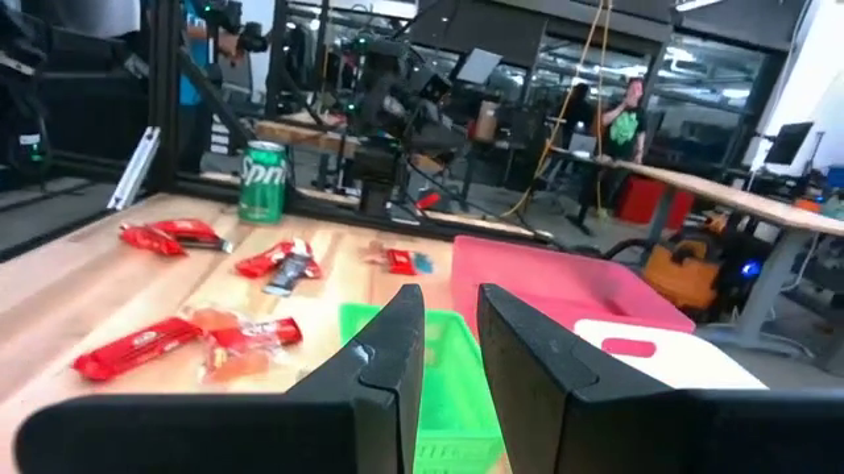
From the fingertips, the distance to the green bin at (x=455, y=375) comes to 28 cm.
